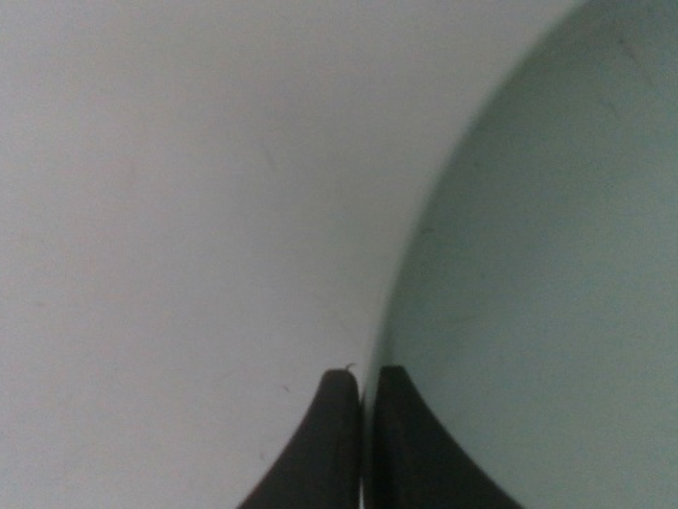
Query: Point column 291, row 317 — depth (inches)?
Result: 7.4 inches
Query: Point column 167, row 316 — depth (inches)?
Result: 7.2 inches
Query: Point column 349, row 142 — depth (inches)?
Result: 7.4 inches
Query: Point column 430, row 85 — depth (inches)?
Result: 7.5 inches
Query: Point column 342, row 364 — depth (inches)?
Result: 7.6 inches
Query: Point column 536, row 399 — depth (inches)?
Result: 5.9 inches
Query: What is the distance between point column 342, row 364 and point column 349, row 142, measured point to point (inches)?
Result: 2.6 inches
